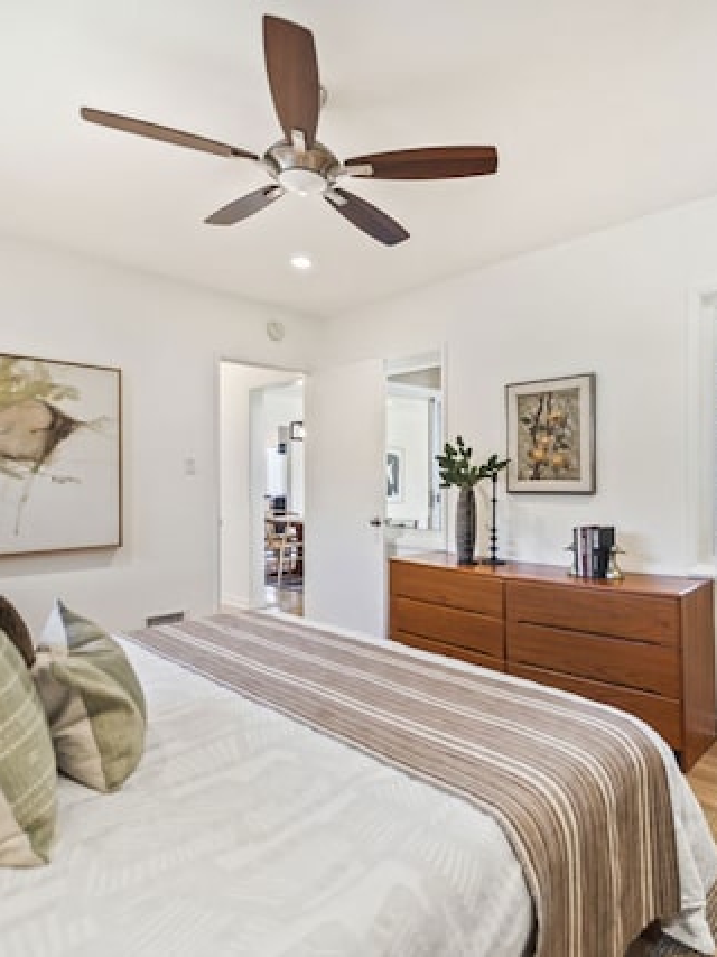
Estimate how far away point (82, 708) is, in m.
1.206
